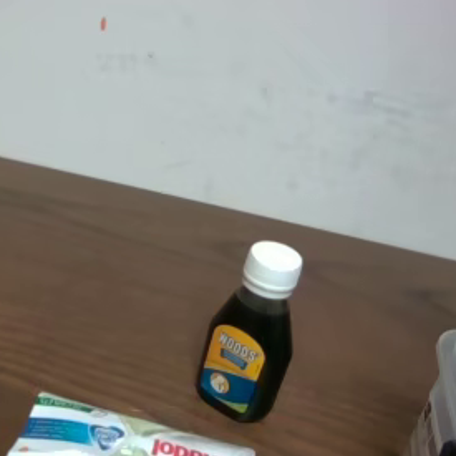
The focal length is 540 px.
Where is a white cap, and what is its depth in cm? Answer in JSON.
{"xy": [269, 272], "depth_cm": 28.9}
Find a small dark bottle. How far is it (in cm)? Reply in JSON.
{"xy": [247, 354], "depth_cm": 31.4}
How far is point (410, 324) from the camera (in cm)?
47.1
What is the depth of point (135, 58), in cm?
55.9
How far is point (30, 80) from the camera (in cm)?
59.3
